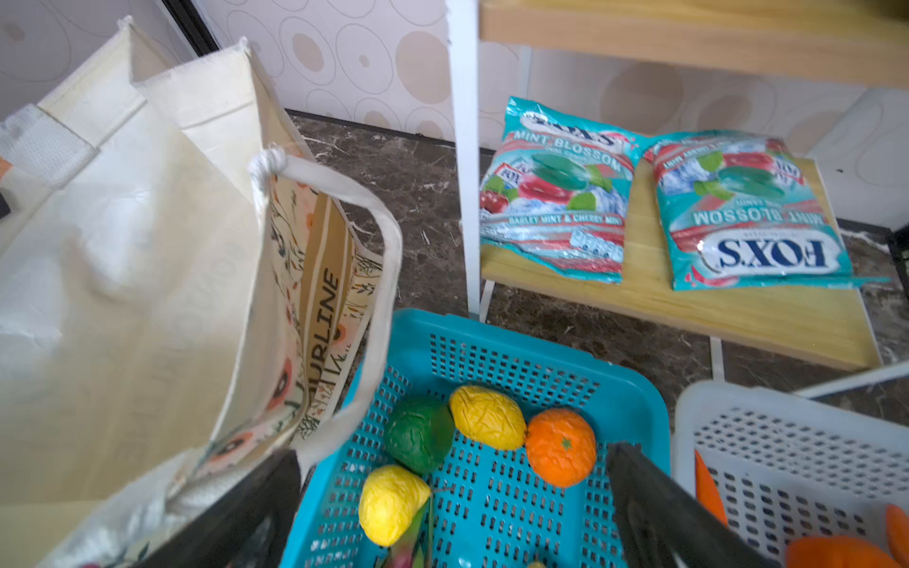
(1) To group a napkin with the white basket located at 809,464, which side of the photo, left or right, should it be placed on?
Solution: right
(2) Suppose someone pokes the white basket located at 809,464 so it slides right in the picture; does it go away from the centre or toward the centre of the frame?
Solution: away from the centre
